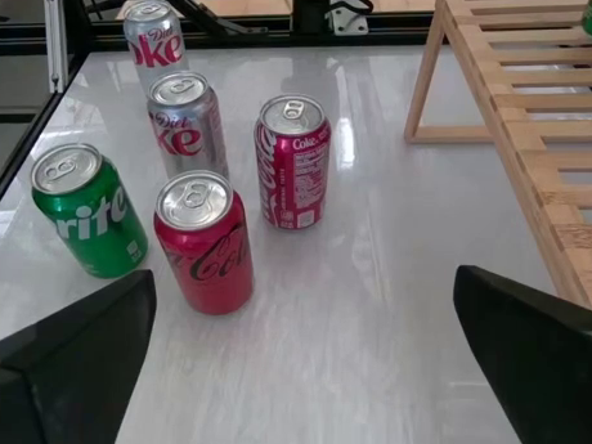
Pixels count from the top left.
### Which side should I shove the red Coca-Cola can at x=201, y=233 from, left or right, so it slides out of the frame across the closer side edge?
right

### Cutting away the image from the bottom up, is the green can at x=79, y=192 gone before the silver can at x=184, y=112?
yes

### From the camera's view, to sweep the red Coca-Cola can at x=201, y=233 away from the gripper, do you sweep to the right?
no

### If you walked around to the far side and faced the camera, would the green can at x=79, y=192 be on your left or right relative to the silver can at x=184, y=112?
right

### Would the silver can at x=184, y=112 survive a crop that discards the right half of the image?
yes

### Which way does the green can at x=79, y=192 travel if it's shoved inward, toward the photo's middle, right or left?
right

